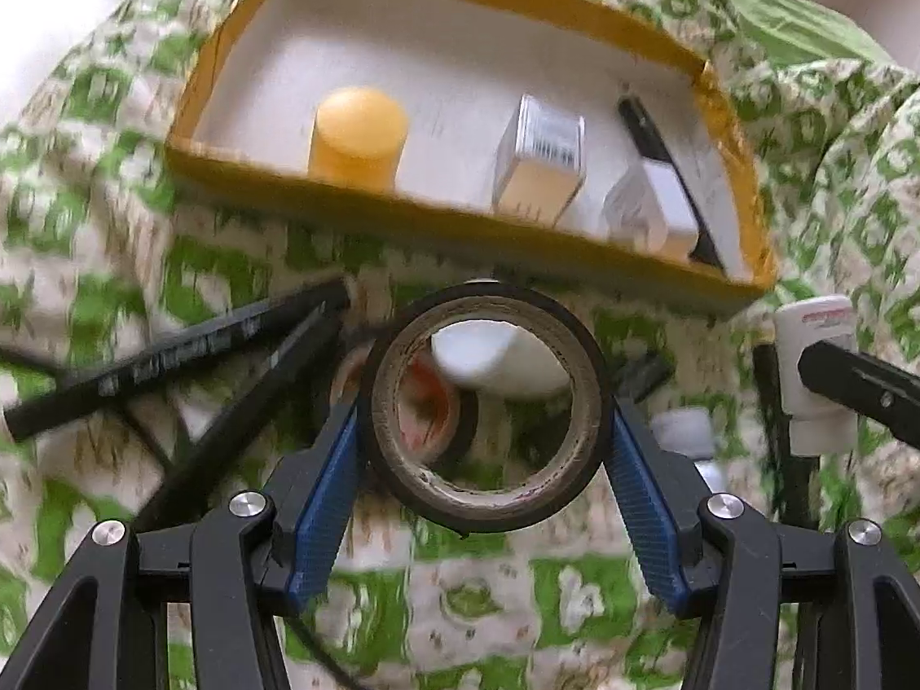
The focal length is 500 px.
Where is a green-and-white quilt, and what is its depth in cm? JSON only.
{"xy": [77, 252], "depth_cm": 14.5}
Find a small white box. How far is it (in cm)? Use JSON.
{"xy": [539, 156], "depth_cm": 21.7}
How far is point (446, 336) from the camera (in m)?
0.168
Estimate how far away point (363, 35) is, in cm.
27.1
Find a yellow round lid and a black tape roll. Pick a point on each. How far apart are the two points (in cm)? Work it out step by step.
Yellow round lid: at (362, 123), depth ~ 19.3 cm
Black tape roll: at (457, 509), depth ~ 9.8 cm
Difference in the image plane ~ 12.0 cm
Depth difference = 19.3 - 9.8 = 9.5 cm
Distance = sqrt(difference in the image plane**2 + depth difference**2) = sqrt(12.0**2 + 9.5**2) = 15.3 cm
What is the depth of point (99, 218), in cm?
15.4
